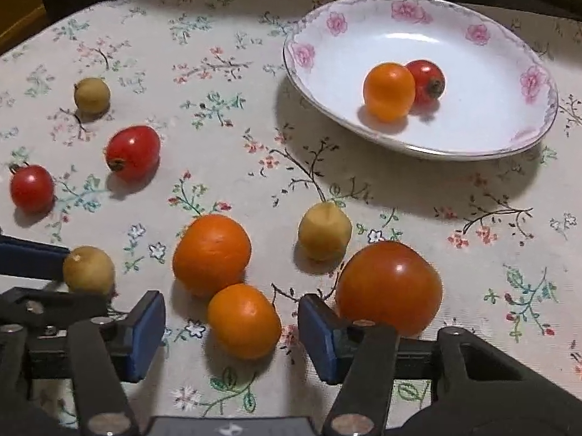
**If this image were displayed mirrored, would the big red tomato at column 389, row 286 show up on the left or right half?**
left

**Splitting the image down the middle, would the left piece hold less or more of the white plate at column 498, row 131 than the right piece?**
less

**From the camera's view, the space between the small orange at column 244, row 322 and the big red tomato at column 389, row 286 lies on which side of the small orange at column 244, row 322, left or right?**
right

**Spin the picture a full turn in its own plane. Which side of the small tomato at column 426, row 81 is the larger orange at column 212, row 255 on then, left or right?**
left

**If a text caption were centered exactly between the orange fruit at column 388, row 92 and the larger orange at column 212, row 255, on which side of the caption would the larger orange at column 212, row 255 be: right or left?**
left

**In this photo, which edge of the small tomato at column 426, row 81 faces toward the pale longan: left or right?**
left

